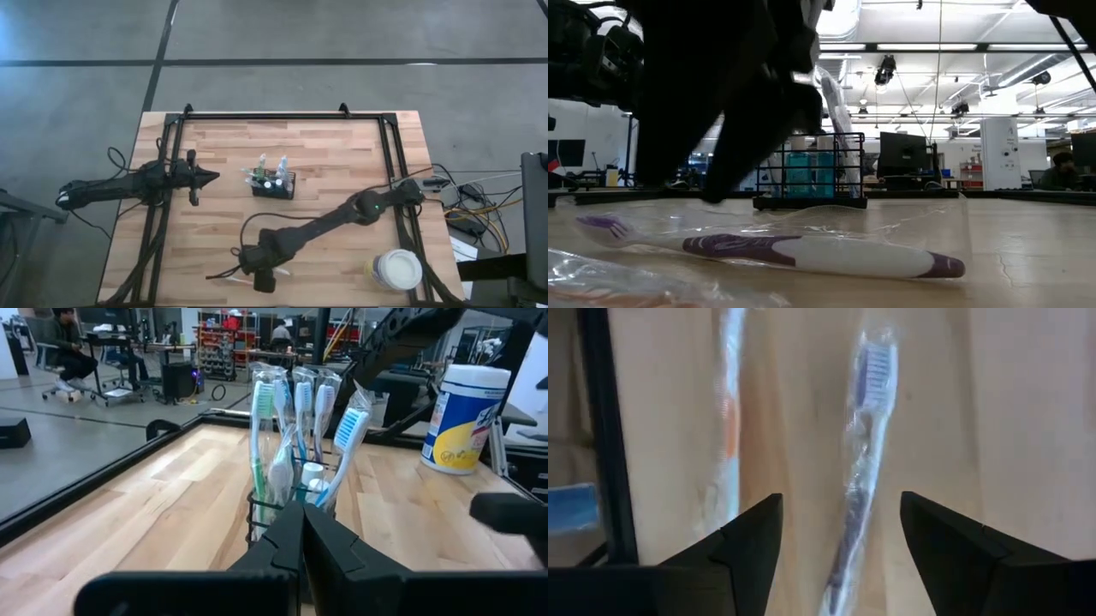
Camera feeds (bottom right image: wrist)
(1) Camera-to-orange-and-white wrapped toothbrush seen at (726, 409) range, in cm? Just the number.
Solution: 14.6
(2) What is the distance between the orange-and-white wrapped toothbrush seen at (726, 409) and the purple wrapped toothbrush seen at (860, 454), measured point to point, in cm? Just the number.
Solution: 7.3
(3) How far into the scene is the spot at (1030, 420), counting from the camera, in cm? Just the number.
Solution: 12.2
